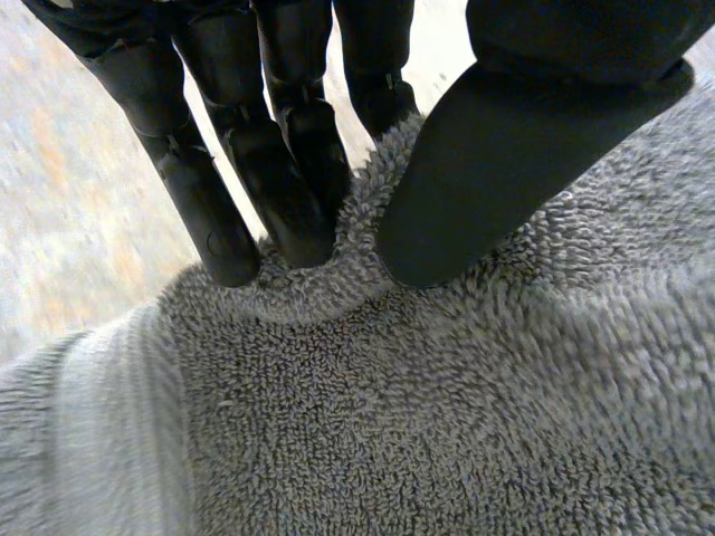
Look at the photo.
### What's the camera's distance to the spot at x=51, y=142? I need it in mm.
Roughly 531 mm

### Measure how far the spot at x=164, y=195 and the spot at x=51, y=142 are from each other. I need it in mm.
Roughly 146 mm

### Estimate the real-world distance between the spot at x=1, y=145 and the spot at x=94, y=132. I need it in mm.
Roughly 102 mm

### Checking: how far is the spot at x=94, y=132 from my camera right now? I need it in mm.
Roughly 542 mm

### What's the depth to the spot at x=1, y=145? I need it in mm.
Roughly 519 mm

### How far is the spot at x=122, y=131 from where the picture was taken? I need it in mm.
Roughly 549 mm

